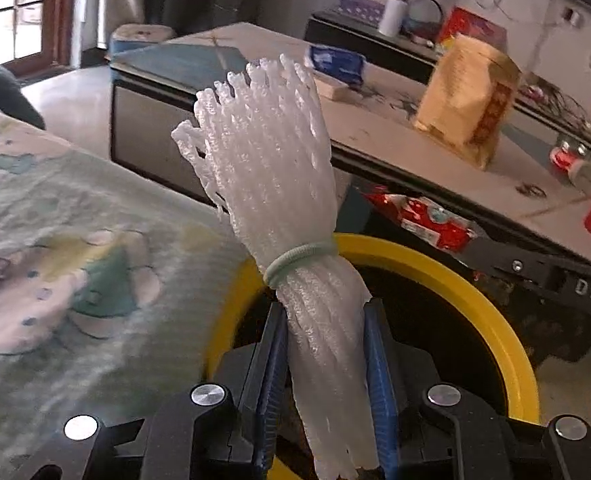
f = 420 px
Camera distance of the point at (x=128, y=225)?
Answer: 24.9 centimeters or so.
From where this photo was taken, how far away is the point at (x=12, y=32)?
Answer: Looks like 143.0 centimeters.
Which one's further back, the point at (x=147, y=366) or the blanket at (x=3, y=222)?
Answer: The blanket at (x=3, y=222) lies farther out.
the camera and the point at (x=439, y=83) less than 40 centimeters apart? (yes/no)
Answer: no
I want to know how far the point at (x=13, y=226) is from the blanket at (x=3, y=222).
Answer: Close to 0.9 centimeters.
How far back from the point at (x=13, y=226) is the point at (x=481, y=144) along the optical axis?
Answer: The point at (x=481, y=144) is 58.1 centimeters farther back.
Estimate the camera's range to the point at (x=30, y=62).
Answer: I'd estimate 159.3 centimeters.
